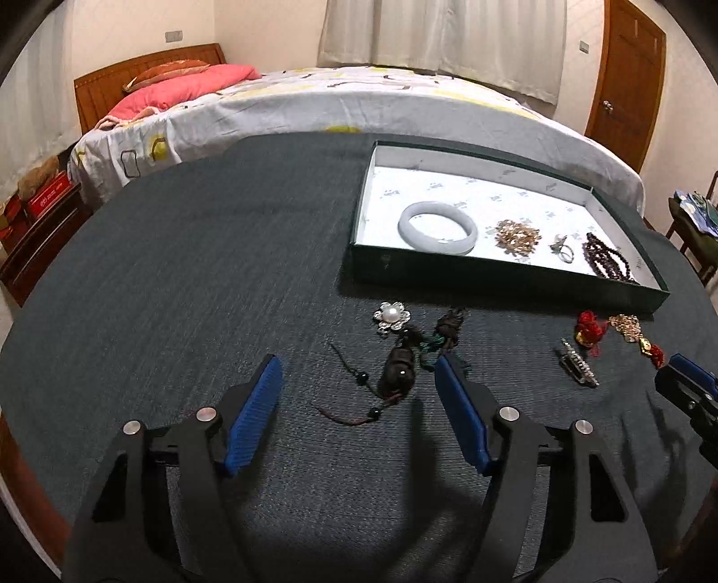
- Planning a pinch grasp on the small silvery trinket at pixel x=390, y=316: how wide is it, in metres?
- The small silvery trinket at pixel x=390, y=316: about 0.021 metres.
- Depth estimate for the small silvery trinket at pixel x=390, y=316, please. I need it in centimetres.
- It's about 16.4 centimetres away.
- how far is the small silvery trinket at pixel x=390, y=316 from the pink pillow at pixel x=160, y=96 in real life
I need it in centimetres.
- Around 123.0 centimetres, point to point.
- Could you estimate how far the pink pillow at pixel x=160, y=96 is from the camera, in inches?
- 26.4 inches, roughly.
